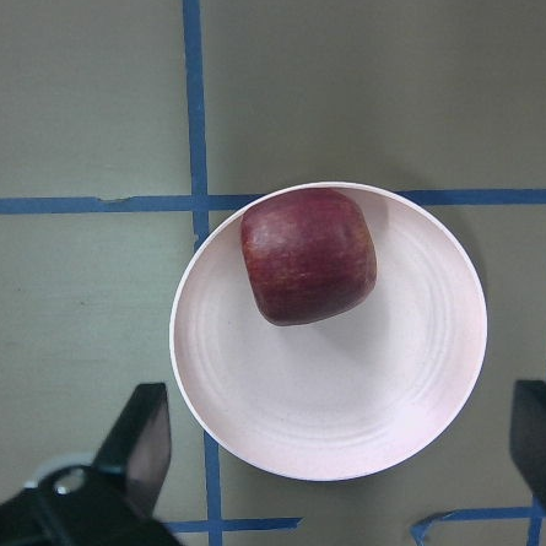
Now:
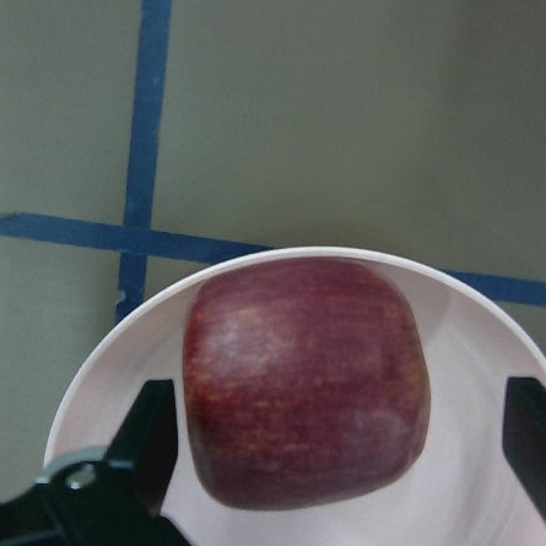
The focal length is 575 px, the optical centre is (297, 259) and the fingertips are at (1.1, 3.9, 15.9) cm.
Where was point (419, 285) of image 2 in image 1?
[366, 198]
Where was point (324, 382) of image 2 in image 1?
[313, 240]
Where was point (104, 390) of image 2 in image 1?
[195, 292]
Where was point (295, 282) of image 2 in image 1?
[292, 198]
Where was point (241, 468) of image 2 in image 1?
[279, 290]
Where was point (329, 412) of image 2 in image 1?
[318, 254]
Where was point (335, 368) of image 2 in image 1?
[318, 233]
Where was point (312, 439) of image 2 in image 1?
[312, 270]
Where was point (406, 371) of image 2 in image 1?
[356, 232]
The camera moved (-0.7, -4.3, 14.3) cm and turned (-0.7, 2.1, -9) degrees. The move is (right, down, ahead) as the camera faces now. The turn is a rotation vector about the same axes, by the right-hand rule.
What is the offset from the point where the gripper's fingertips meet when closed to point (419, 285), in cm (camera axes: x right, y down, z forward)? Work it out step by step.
Match in image 1: (366, 198)
Lens distortion: small
With the camera's turn undone = (366, 198) rotated by (0.7, -2.1, 9) degrees = (354, 201)
Shift in y = 201 - 285 = -84 px
Pixels from centre = 201 - 259 = -58 px
Depth = (focal length * move down - pixels from centre * move ahead) / shift = (575 * (-4.3) - (-58) * 14.3) / (-84) = (-2472.5 - (-829.4)) / (-84) = -1643.1 / (-84) = 19.6 cm
Right of the camera = (x - centre x) * depth / focal length = (419 - 297) * 19.6 / 575 = 4.2 cm
Down from the camera = (y - centre y) * depth / focal length = (285 - 259) * 19.6 / 575 = 0.9 cm
From the fingertips = (right, down, depth) - fingertips = (4.2, 0.9, 19.6) - (1.1, 3.9, 15.9) = (3.1, -3.0, 3.7) cm
Between the fingers? no
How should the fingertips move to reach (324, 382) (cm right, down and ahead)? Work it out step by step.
Match in image 1: (313, 240)
Lens distortion: small
With the camera's turn undone = (313, 240) rotated by (0.7, -2.1, 9) degrees = (295, 234)
Shift in y = 234 - 382 = -148 px
Pixels from centre = 234 - 259 = -25 px
Depth = (focal length * move down - pixels from centre * move ahead) / shift = (575 * (-4.3) - (-25) * 14.3) / (-148) = (-2472.5 - (-357.5)) / (-148) = -2115 / (-148) = 14.3 cm
Right of the camera = (x - centre x) * depth / focal length = (324 - 297) * 14.3 / 575 = 0.7 cm
Down from the camera = (y - centre y) * depth / focal length = (382 - 259) * 14.3 / 575 = 3.1 cm
From the fingertips = (right, down, depth) - fingertips = (0.7, 3.1, 14.3) - (1.1, 3.9, 15.9) = (-0.4, -0.8, -1.6) cm
Between the fingers? maybe
